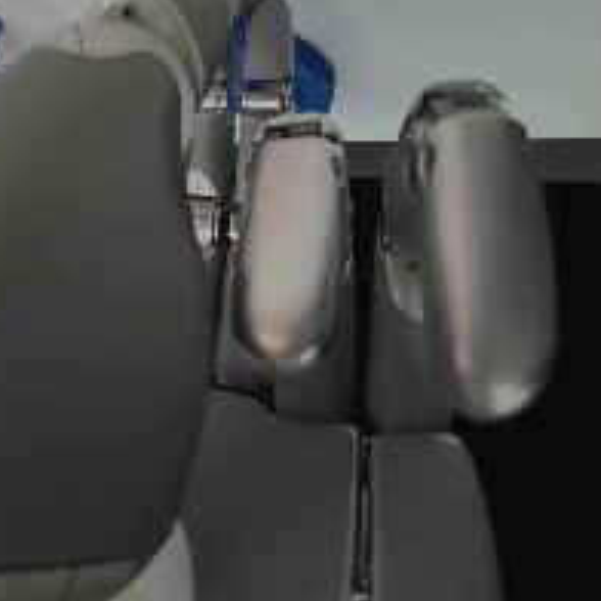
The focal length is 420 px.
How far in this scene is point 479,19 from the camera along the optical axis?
122 millimetres

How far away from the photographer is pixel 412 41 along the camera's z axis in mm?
140

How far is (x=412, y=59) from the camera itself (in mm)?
151

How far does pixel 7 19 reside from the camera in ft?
0.52

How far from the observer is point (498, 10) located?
116 mm

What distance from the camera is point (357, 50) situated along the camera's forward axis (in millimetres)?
153
